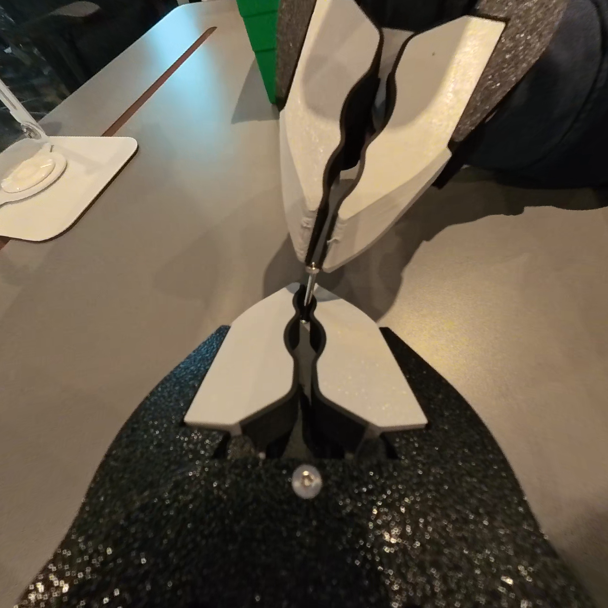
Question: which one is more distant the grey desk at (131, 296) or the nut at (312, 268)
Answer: the grey desk

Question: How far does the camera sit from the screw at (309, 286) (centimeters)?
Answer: 11.3 centimeters

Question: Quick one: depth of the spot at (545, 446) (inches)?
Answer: 4.9 inches

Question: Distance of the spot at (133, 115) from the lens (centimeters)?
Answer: 35.8 centimeters

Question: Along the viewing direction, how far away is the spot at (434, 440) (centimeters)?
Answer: 6.1 centimeters

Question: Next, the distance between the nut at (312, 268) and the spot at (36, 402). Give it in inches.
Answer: 8.5 inches

